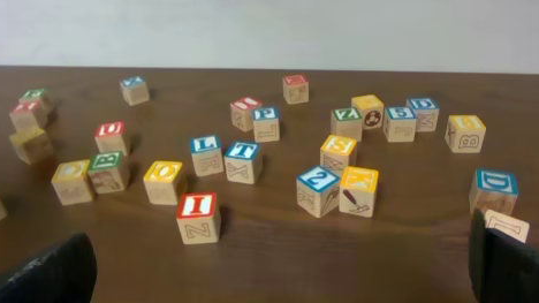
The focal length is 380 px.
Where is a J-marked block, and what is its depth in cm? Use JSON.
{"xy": [465, 127], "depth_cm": 39.9}
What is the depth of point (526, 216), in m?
0.323
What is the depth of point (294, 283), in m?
0.279
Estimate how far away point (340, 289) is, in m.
0.271
